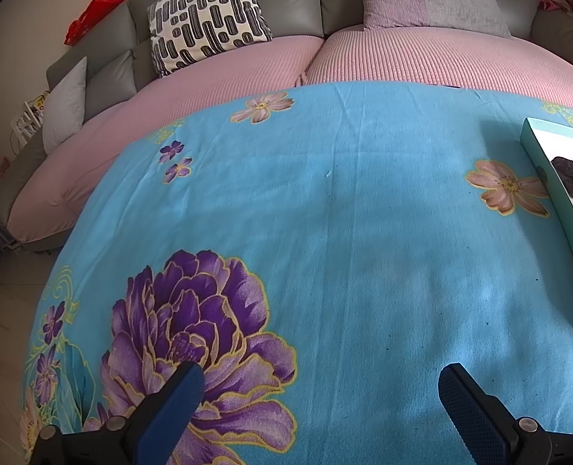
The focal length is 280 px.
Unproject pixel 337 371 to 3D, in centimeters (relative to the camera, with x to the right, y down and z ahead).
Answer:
(2.8, 7.8, 14.3)

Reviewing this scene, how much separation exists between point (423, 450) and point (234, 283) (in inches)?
6.48

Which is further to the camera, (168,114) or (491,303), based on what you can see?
(168,114)

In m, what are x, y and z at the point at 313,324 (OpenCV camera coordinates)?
(0.016, 0.056, 0.165)

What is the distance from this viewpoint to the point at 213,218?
0.827 feet

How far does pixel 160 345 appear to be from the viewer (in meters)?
0.185

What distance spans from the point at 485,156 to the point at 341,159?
143 mm

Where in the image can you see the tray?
(558,196)

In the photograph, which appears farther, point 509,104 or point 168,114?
point 168,114

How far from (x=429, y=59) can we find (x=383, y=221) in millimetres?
389

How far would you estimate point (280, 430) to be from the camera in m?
0.130

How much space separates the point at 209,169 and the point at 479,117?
12.35 inches

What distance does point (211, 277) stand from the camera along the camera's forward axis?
8.22 inches

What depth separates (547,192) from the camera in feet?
0.566

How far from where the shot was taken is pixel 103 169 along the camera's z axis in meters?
0.598

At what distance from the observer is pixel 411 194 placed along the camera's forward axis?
209 millimetres

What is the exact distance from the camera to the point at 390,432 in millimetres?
113

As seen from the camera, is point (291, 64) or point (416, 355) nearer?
point (416, 355)
